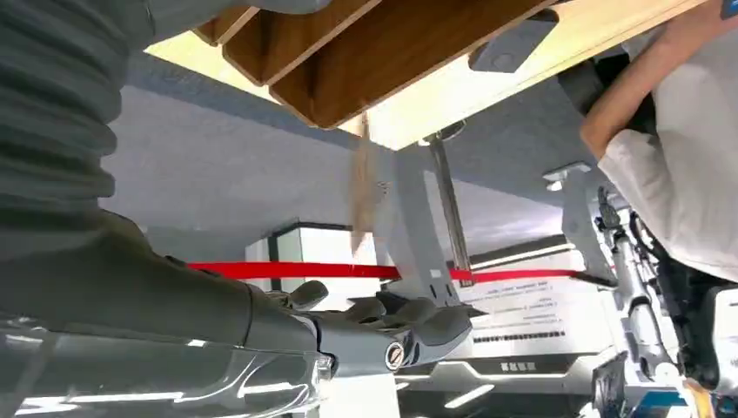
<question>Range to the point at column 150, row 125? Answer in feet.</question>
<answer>5.6 feet</answer>
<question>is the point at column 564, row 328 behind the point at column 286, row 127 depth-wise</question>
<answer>yes</answer>
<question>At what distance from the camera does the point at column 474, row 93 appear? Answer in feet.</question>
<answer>1.4 feet</answer>
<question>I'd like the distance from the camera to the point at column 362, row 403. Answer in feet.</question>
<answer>11.1 feet</answer>
